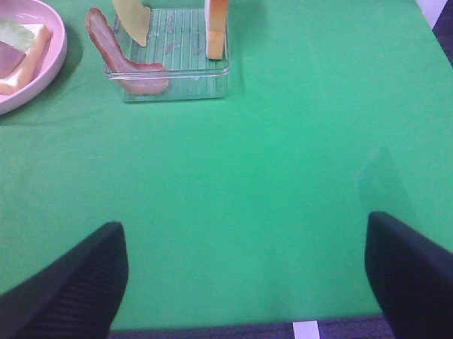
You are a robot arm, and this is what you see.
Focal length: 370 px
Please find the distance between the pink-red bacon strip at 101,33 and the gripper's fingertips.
0.338 metres
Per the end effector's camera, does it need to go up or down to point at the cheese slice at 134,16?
Up
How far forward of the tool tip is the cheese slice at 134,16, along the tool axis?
0.409 metres
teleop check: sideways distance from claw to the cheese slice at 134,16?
0.126 metres to the left
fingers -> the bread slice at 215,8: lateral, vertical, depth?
0.019 metres to the left, 0.065 metres up and 0.333 metres forward
